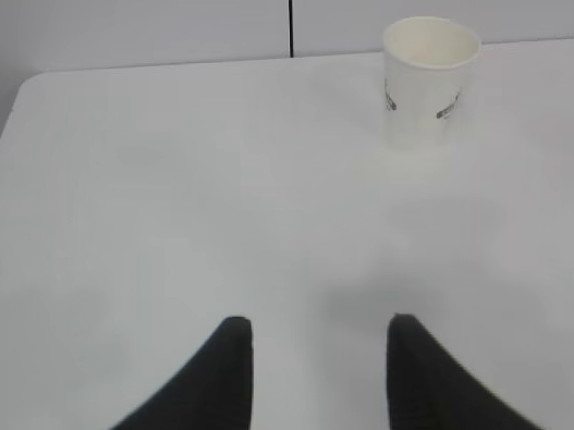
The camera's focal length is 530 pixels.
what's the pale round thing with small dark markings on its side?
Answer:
A white cup, likely paper
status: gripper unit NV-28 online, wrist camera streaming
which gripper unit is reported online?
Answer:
NV-28
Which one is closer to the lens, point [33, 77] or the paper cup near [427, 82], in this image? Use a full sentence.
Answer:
In the depth comparison of point [33, 77] and the paper cup near [427, 82], the closer one is the paper cup near [427, 82].
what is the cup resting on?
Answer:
A plain white tabletop
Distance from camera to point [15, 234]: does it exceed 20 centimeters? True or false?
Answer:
True.
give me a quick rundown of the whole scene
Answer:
A white cup with dark markings stands near the far edge of a plain white table, toward the right. Two dark gripper fingers reach in from the bottom of the view with nothing between them. The rest of the tabletop in view is clear.
